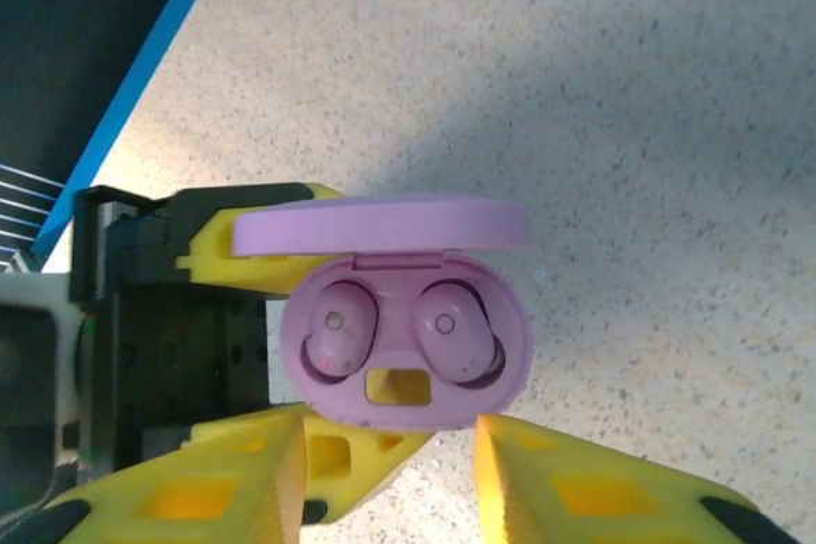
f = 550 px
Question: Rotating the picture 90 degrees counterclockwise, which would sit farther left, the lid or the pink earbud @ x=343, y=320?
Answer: the lid

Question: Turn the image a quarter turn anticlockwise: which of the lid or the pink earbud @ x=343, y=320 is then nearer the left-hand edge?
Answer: the lid

